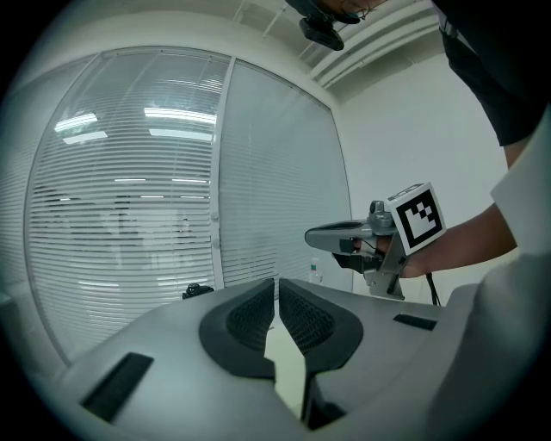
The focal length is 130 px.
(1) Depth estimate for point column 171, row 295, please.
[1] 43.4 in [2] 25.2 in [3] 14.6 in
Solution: [3]
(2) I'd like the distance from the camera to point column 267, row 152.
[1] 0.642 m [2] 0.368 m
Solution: [1]
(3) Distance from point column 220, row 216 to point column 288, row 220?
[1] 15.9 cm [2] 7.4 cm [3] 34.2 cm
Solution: [3]
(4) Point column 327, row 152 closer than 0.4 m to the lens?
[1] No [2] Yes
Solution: [1]
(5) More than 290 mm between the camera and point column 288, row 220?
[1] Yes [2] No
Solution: [1]
